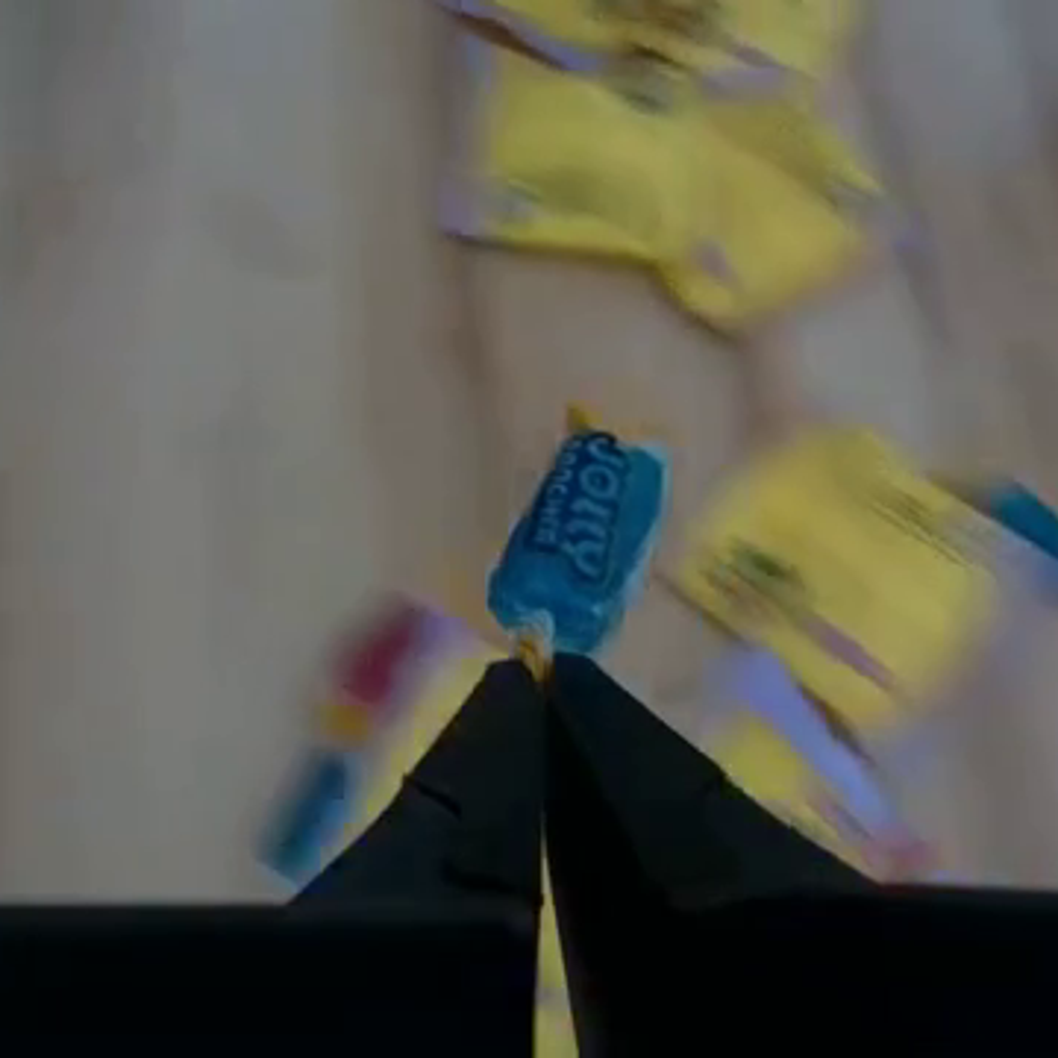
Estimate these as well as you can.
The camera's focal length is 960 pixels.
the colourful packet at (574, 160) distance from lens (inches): 11
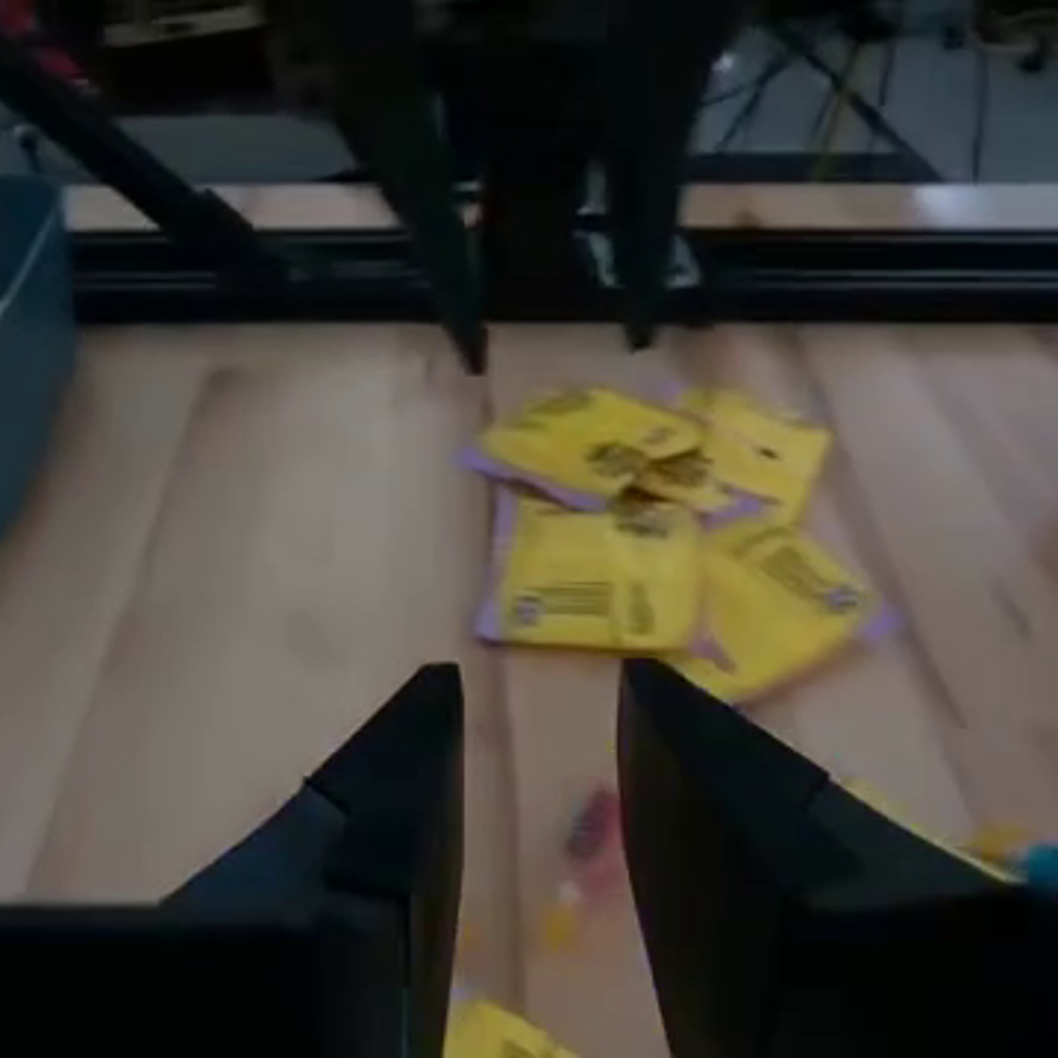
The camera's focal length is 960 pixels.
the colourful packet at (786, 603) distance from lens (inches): 13
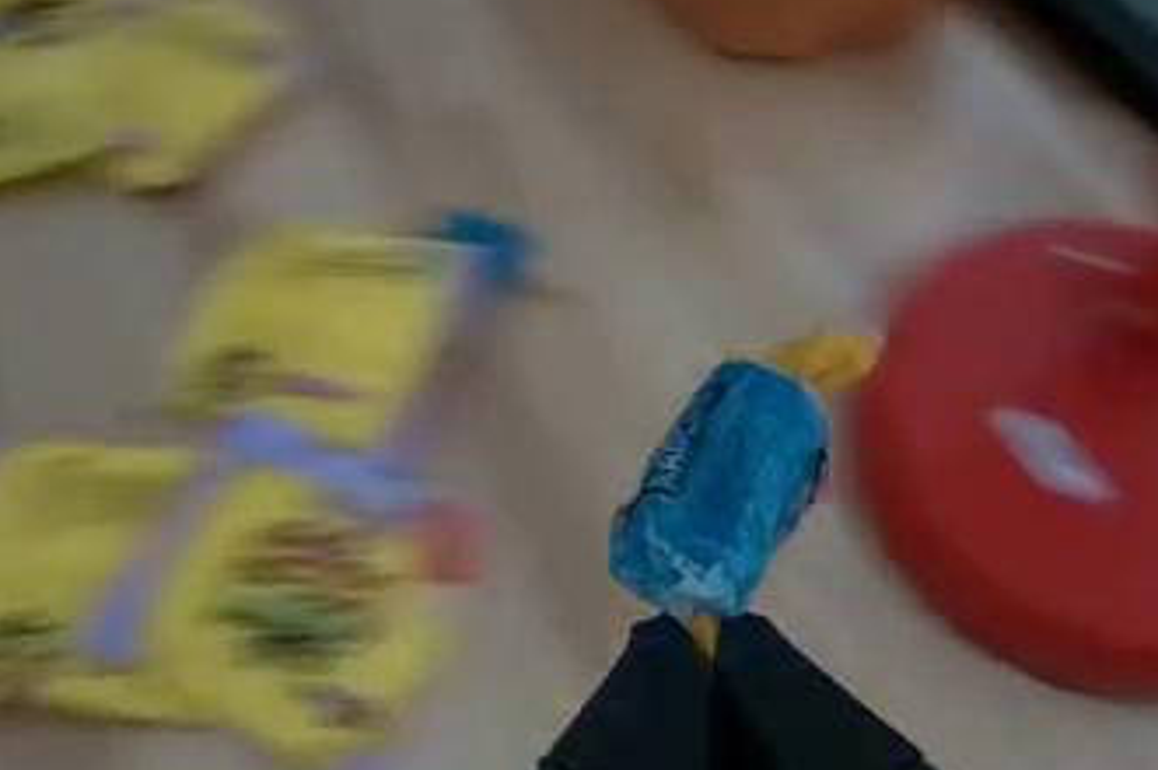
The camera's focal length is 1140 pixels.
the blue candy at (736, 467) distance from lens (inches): 4
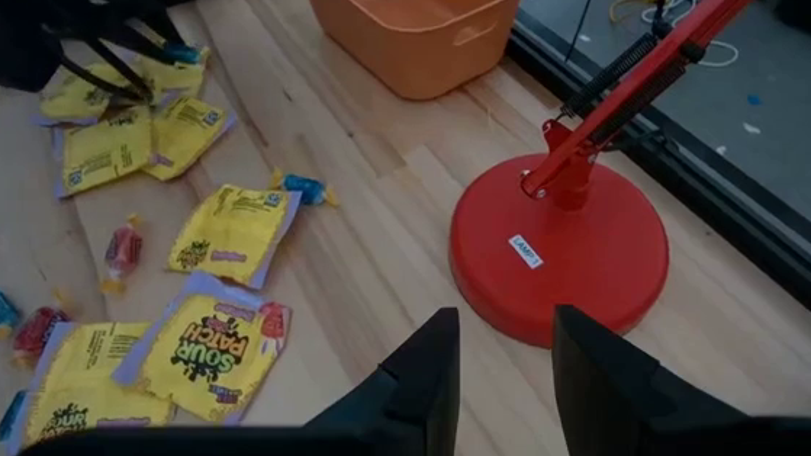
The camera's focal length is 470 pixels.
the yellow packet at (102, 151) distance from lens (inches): 15
